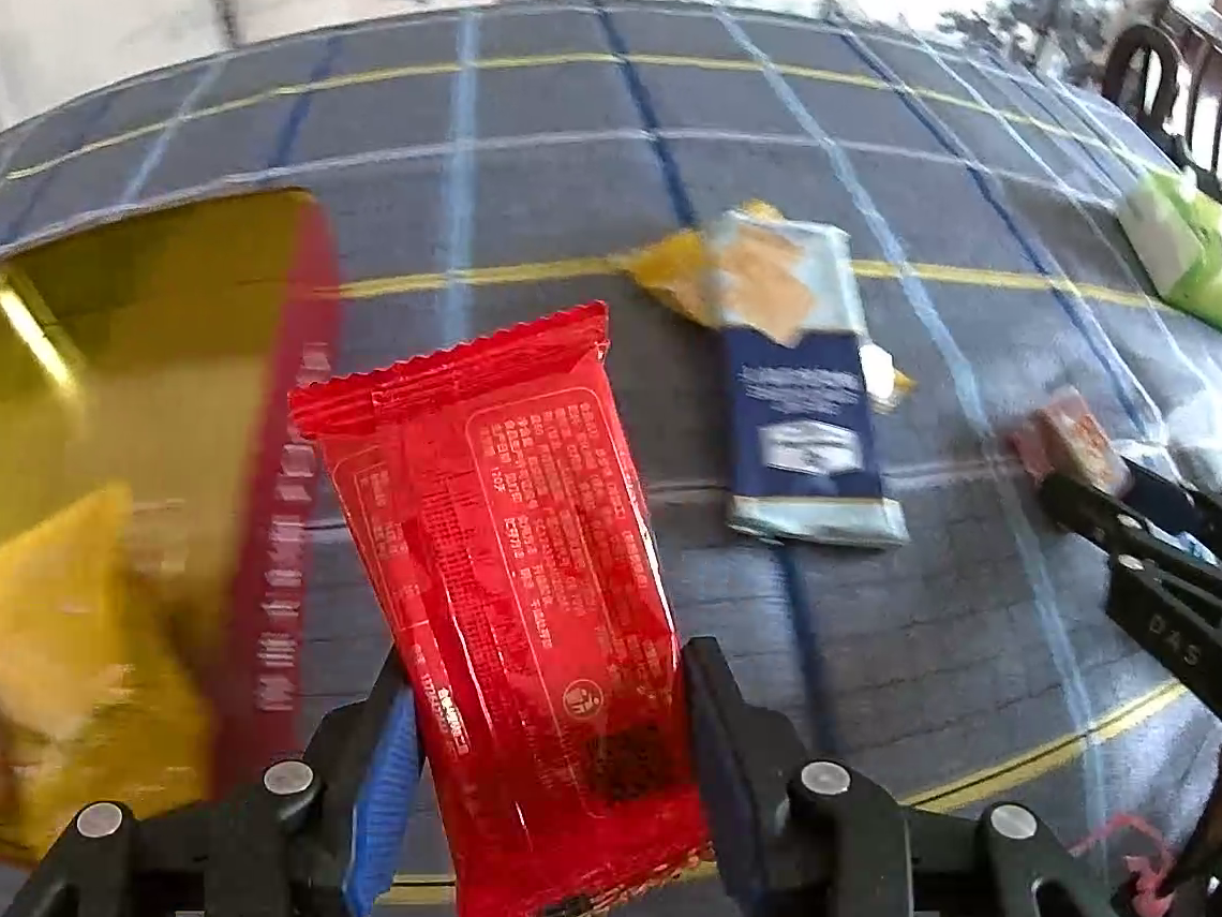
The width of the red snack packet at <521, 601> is 4.4 cm.
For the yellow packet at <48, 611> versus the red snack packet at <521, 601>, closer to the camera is the red snack packet.
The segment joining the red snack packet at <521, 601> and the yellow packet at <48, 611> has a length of 14.0 cm.
